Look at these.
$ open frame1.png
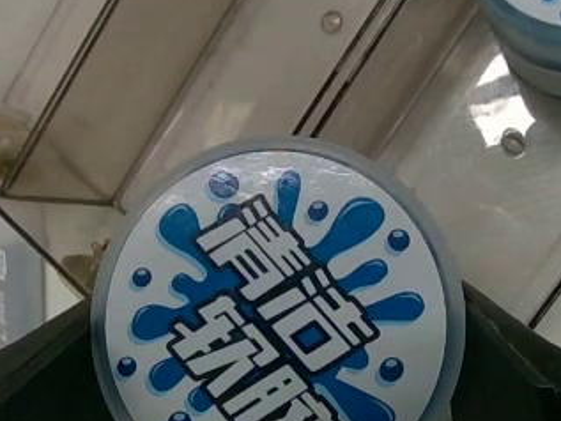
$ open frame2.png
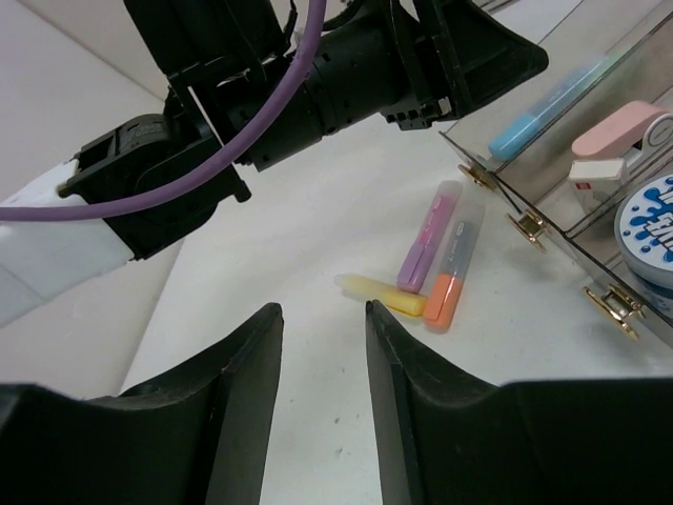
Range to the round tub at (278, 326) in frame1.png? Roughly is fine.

0.11 metres

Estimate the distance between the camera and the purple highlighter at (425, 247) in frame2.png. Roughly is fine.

0.38 metres

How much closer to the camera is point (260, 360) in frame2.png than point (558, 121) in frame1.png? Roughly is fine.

0.12 metres

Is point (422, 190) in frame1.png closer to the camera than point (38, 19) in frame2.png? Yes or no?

yes

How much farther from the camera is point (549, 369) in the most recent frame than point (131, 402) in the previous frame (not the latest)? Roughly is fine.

0.16 metres

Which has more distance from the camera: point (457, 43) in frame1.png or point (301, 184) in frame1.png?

point (457, 43) in frame1.png

